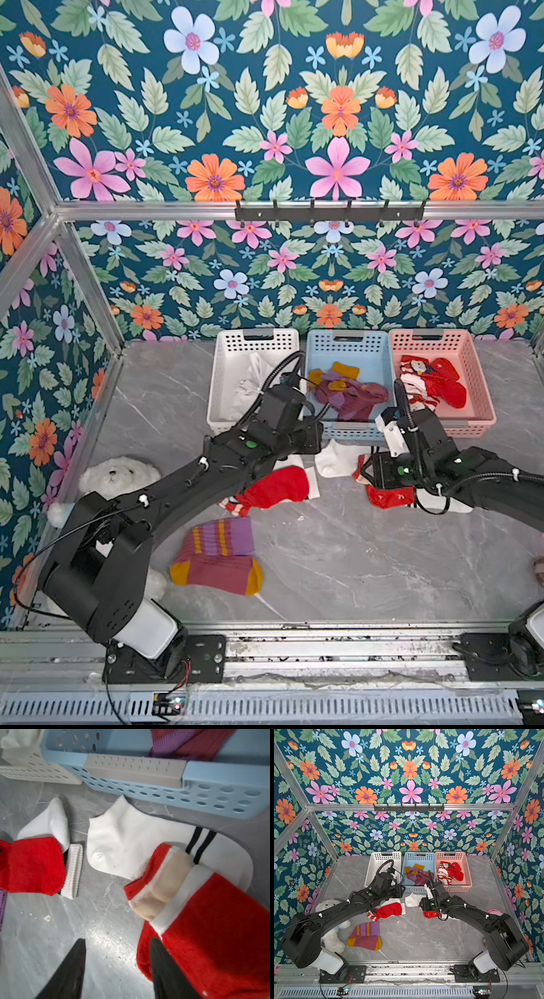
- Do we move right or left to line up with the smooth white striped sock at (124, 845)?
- In the photo, the smooth white striped sock at (124, 845) is found to the right of the gripper.
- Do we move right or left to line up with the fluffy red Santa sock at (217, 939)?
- In the photo, the fluffy red Santa sock at (217, 939) is found to the right of the gripper.
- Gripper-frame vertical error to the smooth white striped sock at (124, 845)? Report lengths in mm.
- In the end effector frame, the vertical misalignment between the approach axis and the smooth white striped sock at (124, 845) is 18 millimetres up.
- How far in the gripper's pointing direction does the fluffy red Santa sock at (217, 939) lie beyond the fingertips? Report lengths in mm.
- Moving straight along its axis, the tool tip reaches the level of the fluffy red Santa sock at (217, 939) after 17 millimetres.
